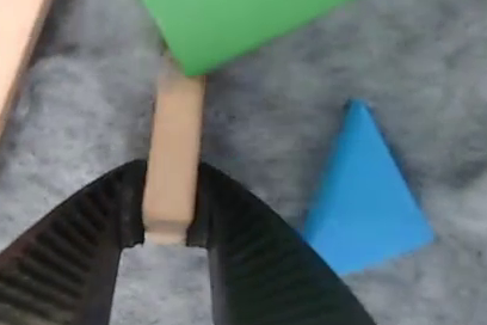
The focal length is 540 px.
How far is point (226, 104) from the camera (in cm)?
11.5
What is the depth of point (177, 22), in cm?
9.9
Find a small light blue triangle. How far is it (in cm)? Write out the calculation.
Location: (367, 220)
Opposite edges: (308, 216), (398, 168)
Size in pixels = sqrt((398 - 308)**2 + (216 - 168)**2) = 102 px
Physical size ~ 2.1 cm
Depth = focal length * physical size / size in pixels = 540 * 2.1 / 102 = 11.1 cm
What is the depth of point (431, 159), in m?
0.118
